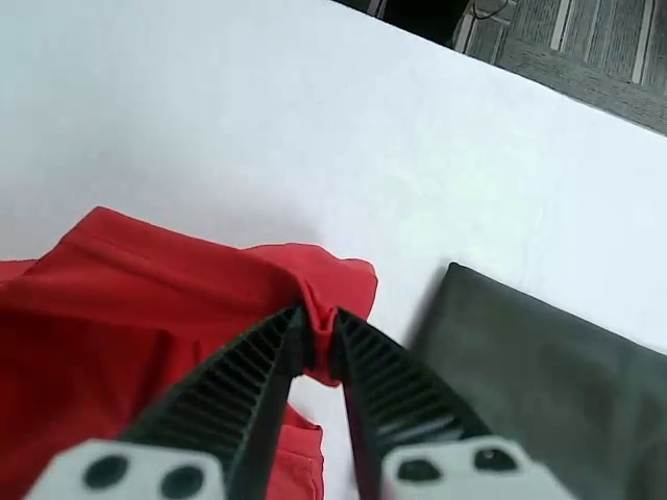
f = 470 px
Does pixel <116, 111> appear closer to the camera than pixel <509, 15> in this picture? True or false? True
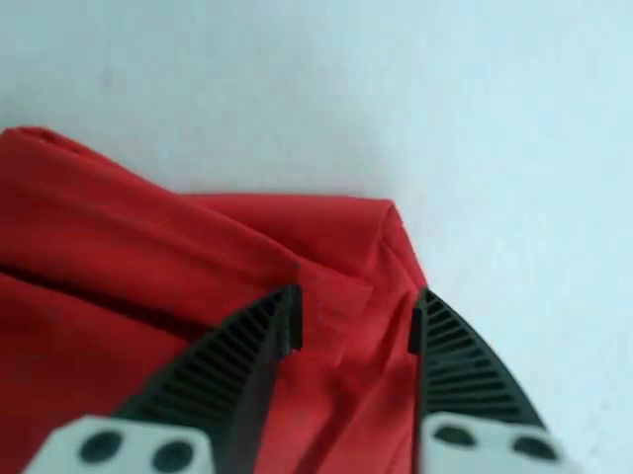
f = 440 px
Does pixel <11, 68> appear closer to the camera than pixel <482, 383> in this picture? True or false? False
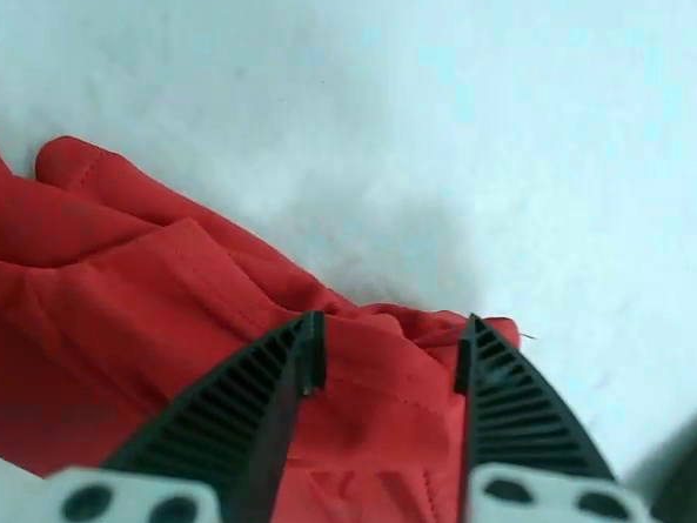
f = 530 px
Does pixel <471, 212> appear closer to the camera than pixel <26, 347> in this picture? True or false? False
